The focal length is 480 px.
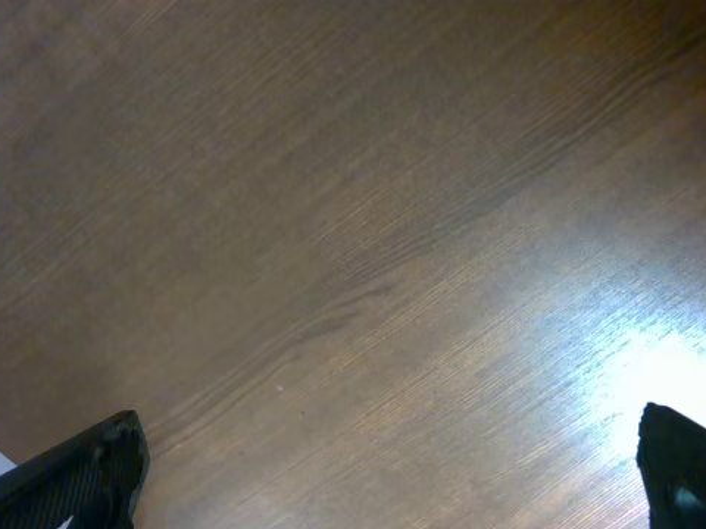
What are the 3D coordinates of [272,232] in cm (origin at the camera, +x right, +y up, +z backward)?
(-6.3, 2.5, -38.2)

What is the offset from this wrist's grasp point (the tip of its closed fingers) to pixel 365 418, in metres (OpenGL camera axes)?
(0.007, -0.093, -0.300)

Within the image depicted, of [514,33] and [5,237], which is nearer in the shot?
[514,33]

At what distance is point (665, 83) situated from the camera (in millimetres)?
355

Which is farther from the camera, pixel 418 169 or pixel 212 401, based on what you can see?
pixel 212 401

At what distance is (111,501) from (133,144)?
13.92 inches

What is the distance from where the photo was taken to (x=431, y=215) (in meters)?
0.374

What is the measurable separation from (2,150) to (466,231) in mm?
371

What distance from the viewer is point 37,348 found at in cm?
40.1

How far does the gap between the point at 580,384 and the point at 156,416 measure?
13.83 inches

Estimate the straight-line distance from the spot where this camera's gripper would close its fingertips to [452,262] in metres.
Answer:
0.295

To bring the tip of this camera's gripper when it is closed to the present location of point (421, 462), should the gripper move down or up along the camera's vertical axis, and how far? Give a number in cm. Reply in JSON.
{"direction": "down", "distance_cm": 13.1}

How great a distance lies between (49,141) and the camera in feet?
1.255

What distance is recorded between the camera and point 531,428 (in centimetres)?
39.0

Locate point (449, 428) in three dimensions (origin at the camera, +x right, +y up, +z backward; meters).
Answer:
(0.080, -0.136, -0.393)

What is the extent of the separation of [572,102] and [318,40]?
202 mm

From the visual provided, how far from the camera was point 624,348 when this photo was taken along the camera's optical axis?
379mm

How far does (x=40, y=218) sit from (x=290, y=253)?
0.201 metres

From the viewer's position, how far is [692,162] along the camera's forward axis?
1.182 feet

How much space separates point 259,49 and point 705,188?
1.200ft

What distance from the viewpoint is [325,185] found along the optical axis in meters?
0.376

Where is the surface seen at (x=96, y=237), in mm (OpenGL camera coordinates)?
(-204, 22, -389)

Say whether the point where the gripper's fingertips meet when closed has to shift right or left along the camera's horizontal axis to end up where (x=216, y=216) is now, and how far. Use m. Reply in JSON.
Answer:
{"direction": "left", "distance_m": 0.111}

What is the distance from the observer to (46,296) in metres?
0.396

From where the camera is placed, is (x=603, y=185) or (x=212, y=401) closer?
(x=603, y=185)
